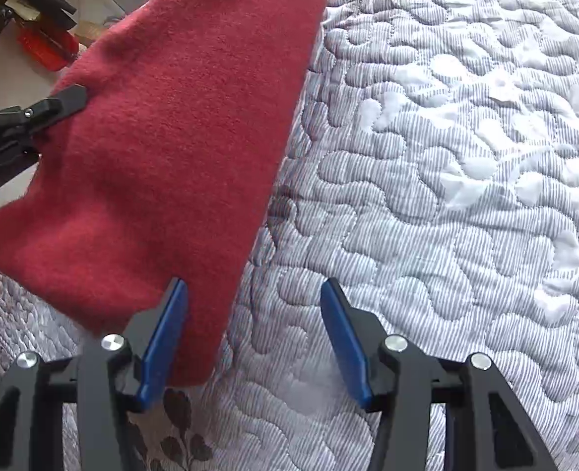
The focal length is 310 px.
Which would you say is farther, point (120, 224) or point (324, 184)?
point (324, 184)

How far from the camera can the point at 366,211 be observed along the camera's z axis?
15.6cm

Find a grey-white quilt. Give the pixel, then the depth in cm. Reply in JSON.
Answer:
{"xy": [475, 183], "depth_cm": 13.5}

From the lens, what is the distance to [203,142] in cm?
15.1

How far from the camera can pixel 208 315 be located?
0.156 m

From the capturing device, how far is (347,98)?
0.589 feet

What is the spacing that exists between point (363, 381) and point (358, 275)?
0.077 meters

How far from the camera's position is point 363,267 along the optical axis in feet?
0.485

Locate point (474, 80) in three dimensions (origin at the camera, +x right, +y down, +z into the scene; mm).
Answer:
(114, -88, 140)

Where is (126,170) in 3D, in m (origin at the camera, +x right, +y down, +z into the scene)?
(-0.085, -0.033, 0.141)

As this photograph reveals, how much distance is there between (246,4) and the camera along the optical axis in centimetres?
15.1

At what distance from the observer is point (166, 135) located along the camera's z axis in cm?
14.4

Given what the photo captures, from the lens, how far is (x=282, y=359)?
150 millimetres

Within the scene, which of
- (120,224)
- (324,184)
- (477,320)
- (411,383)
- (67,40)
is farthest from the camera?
(67,40)

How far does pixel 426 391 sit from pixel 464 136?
13.4 centimetres

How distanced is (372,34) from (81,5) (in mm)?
2646

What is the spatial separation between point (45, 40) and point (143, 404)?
2.298 metres

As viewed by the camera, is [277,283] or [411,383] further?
[277,283]
